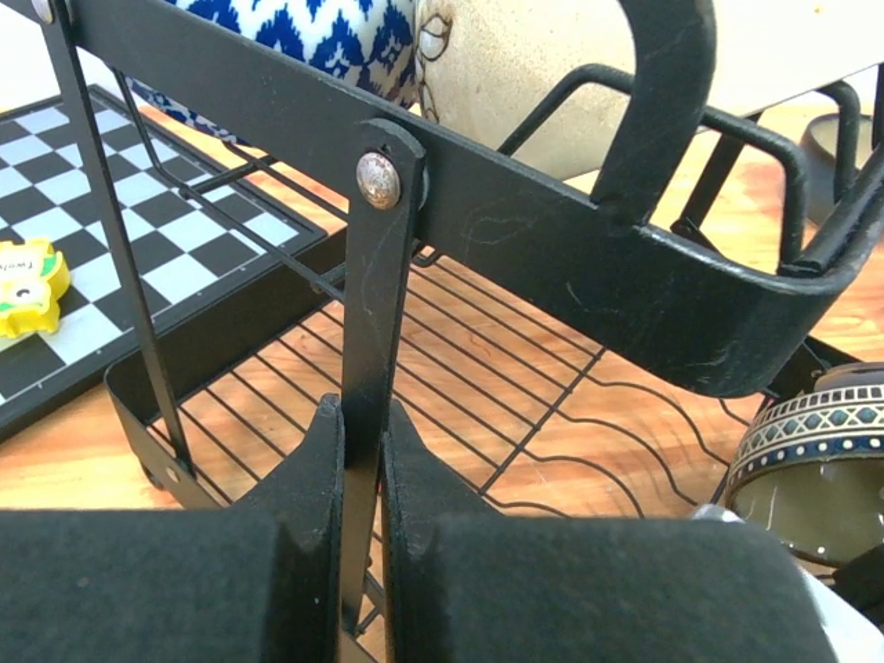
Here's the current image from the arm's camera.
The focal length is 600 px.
Where is the flower-painted bowl at x=841, y=449 left-right relative to the gripper fingers, and how far?
right: 6.5 in
How far away does the flower-painted bowl at x=841, y=449 sit from the point where this was shot?
8.1 in
